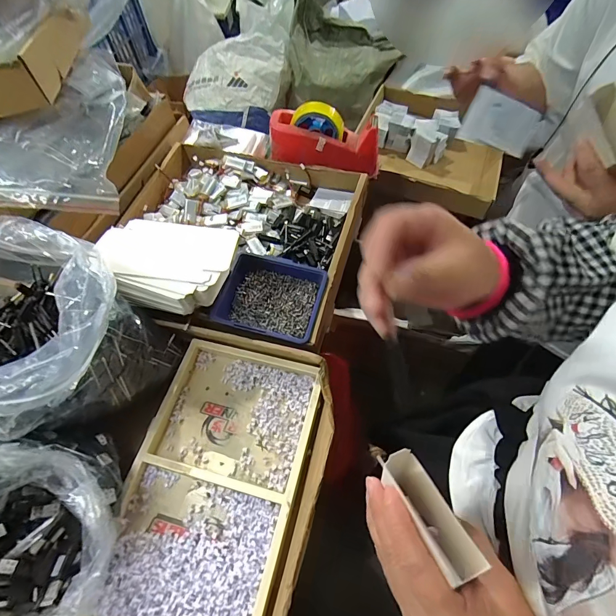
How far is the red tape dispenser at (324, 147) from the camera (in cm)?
65.0
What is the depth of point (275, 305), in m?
0.503
